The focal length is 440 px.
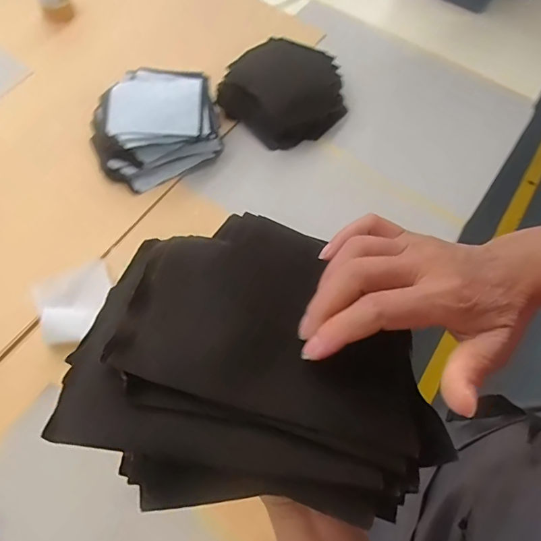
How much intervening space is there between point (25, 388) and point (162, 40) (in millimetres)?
773

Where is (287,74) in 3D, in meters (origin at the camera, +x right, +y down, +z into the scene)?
(0.030, -0.346, 0.775)

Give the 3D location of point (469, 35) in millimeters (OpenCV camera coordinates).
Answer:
(469, -553, 1031)

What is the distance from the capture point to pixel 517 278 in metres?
0.267

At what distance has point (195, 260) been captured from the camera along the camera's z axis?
11.37 inches

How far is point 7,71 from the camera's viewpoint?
0.826 metres

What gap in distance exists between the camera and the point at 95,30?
37.72 inches

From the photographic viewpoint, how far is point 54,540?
1.732ft

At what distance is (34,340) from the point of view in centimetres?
63.4

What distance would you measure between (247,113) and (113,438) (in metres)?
0.689

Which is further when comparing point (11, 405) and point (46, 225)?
point (46, 225)

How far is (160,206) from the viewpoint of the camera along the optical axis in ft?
2.446

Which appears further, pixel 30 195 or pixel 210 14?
pixel 210 14

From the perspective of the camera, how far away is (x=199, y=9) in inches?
37.50

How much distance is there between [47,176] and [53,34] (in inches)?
16.50

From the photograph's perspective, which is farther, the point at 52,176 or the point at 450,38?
the point at 450,38

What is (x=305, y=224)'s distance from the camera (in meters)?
0.826

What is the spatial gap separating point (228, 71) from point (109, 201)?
33.2cm

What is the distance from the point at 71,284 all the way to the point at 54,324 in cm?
8.1

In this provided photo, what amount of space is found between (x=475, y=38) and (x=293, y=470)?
1152 millimetres

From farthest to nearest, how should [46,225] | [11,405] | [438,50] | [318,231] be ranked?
[438,50] → [318,231] → [46,225] → [11,405]

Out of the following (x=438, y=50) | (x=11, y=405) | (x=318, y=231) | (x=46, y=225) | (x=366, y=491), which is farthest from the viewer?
(x=438, y=50)

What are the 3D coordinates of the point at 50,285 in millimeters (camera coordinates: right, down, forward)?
(-334, 23, 666)
